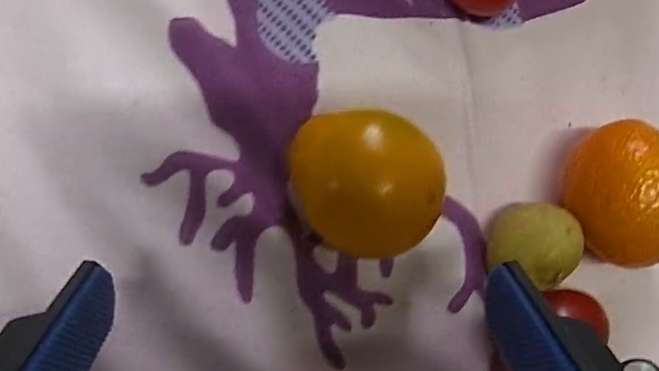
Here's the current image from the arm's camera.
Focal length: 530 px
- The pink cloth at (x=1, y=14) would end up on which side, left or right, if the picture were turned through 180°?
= right
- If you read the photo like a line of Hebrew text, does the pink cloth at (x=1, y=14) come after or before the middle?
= after
